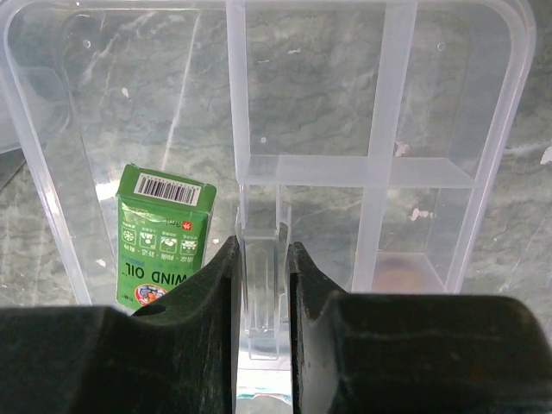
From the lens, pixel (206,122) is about 20.1 cm away.
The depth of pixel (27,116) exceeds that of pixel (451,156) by 2.9 cm.
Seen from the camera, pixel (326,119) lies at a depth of 19.0 cm.
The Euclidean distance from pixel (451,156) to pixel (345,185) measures 6.0 cm.
